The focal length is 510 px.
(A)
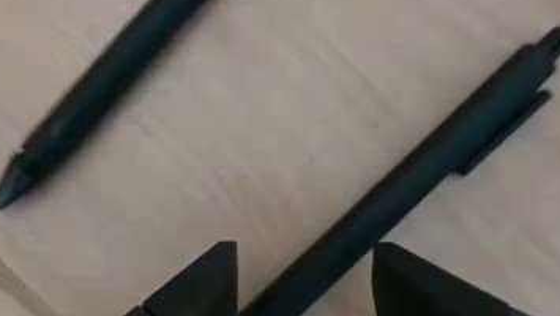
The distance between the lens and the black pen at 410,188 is 12.3 cm.
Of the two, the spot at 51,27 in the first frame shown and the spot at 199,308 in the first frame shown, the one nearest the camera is the spot at 199,308 in the first frame shown.
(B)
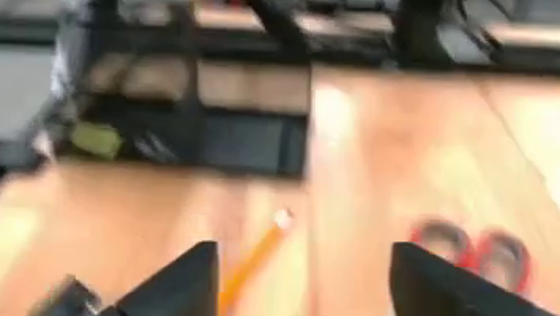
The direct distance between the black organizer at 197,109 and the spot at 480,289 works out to 40.4 cm.
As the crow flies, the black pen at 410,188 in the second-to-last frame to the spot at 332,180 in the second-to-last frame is 1.9 cm.
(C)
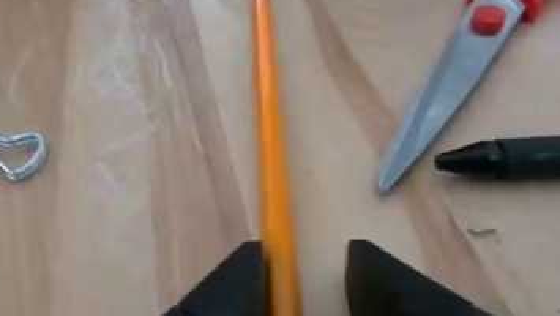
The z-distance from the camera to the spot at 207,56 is 10.9 cm.
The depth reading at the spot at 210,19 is 11.7 cm.
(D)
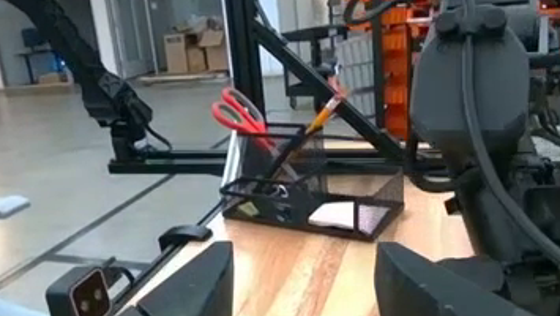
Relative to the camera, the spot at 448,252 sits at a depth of 52.0 cm.
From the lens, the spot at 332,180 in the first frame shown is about 12.8 cm away.
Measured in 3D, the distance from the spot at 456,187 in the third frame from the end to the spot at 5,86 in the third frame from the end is 248.3 cm.
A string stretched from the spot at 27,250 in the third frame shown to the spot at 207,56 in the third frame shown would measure 5.3 cm.
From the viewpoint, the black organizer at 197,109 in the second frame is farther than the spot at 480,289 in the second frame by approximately 38.4 cm.
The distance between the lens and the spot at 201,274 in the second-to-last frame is 7.8 cm.
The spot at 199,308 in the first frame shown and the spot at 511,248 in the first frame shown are 8.8 cm apart.
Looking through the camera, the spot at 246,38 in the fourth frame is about 75.0 cm away.
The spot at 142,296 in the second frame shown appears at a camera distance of 7.7 cm.
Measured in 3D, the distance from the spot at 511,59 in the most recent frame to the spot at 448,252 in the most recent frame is 29.0 cm.
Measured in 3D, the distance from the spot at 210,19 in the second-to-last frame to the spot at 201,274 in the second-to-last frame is 6.3 cm.
